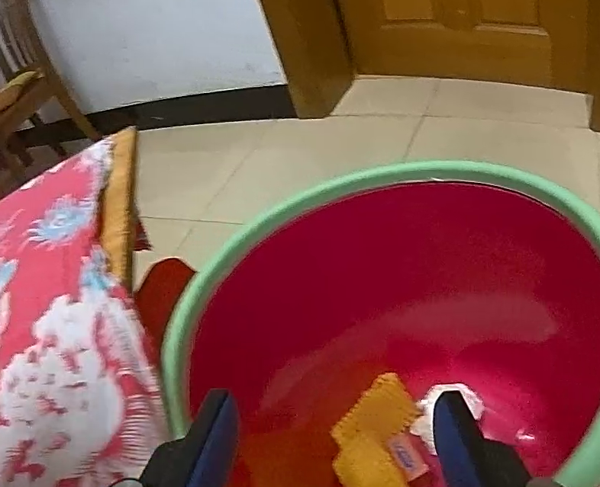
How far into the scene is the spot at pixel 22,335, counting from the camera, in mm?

263 mm

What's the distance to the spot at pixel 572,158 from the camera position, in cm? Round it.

100 cm

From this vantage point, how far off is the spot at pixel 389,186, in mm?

301 mm

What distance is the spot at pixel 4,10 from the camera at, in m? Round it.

1.47 m

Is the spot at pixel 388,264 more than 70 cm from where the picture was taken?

no

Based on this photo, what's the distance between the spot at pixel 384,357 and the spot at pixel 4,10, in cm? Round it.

199 cm

